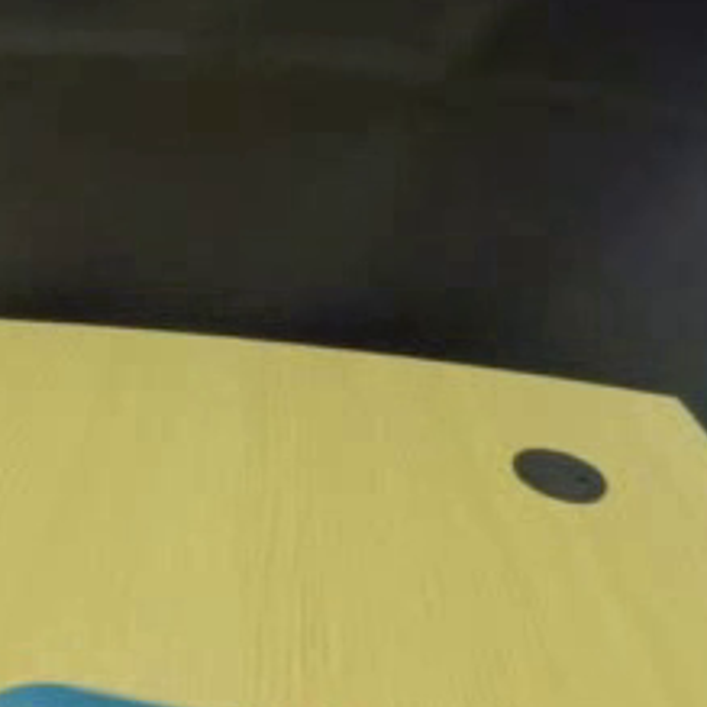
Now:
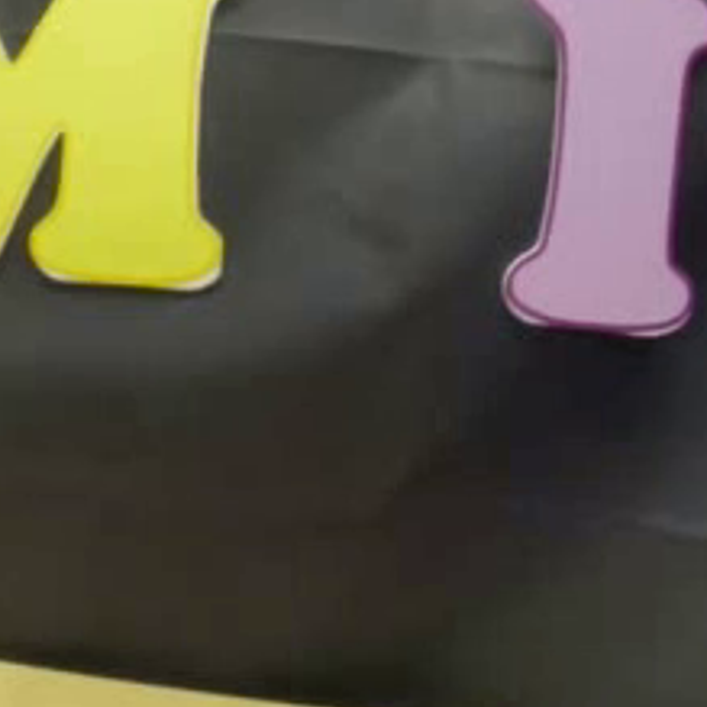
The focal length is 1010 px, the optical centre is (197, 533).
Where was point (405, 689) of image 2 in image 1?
[482, 333]
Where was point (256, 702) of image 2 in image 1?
[292, 351]
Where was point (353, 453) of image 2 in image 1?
[415, 17]
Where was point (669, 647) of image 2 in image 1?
out of view
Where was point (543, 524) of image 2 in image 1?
[646, 126]
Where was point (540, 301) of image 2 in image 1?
out of view
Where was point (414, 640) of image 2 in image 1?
[491, 270]
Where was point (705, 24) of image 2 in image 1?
out of view
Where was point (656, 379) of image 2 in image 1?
out of view
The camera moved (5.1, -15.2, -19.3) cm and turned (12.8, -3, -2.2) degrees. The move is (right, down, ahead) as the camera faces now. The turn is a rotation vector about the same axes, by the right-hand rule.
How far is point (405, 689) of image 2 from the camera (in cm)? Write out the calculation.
Same point in image 1: (482, 333)
Lens distortion: too large to triangulate
Depth ~ 87.4 cm
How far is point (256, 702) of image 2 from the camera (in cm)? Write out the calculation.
Same point in image 1: (292, 351)
Lens distortion: too large to triangulate
Depth ~ 87.3 cm
